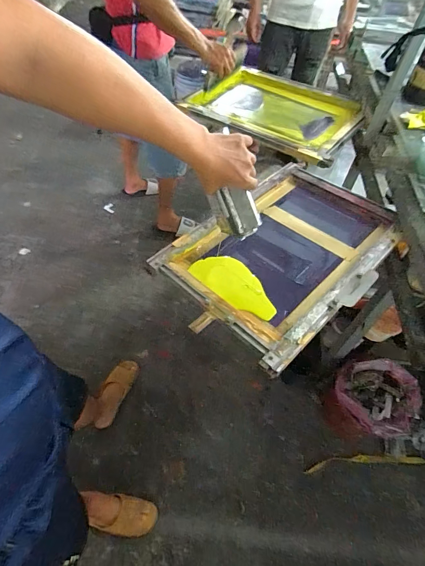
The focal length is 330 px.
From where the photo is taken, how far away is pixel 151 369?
140.6cm

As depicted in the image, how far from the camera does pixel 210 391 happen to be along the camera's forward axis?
1.37 meters

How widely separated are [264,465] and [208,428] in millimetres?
246

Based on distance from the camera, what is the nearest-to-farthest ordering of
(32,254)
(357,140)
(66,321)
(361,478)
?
1. (357,140)
2. (361,478)
3. (66,321)
4. (32,254)

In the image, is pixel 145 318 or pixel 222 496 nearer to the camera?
pixel 222 496

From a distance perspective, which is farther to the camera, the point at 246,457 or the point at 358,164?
the point at 246,457

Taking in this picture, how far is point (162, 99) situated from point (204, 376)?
118.4 centimetres

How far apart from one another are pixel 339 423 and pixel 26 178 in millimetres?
2181

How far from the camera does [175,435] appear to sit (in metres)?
1.27

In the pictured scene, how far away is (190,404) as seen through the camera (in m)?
1.34

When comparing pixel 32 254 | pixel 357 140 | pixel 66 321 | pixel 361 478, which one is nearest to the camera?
pixel 357 140

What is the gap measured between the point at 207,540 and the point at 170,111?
1.24m

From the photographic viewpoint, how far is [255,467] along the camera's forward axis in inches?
48.24

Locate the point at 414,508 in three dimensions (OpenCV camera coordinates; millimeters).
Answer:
(709, 791, 1150)

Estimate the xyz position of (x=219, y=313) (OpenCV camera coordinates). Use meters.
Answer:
(0.015, 0.064, 0.684)

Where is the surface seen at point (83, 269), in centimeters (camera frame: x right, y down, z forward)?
(-66.4, -7.1, 169.5)

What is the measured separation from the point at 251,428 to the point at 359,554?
51.8 centimetres

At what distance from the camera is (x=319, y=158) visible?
1.01 m

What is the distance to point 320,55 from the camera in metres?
1.72

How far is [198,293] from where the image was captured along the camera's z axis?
0.73 m

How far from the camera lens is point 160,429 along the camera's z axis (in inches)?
50.30

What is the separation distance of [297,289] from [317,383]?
72.4 cm

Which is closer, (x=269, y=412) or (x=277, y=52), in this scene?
(x=269, y=412)
